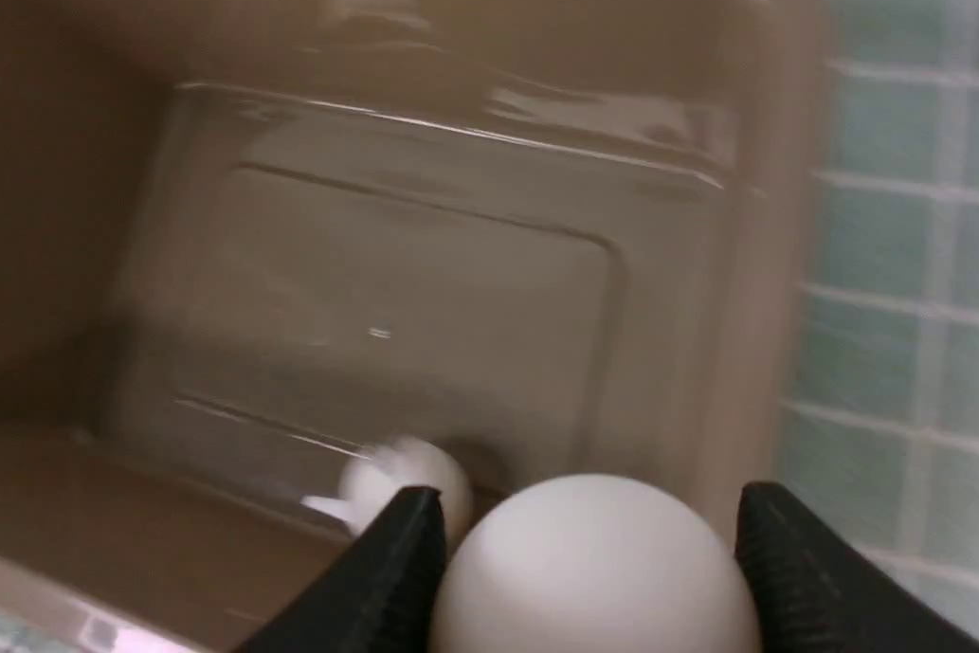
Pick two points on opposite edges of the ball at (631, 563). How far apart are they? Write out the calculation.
Real size ~ 3.3 cm
Edge pixels: (450, 563), (735, 563)
Size in pixels = 735 - 450 = 285 px
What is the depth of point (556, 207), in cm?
32.3
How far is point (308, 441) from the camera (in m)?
0.33
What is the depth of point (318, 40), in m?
0.32
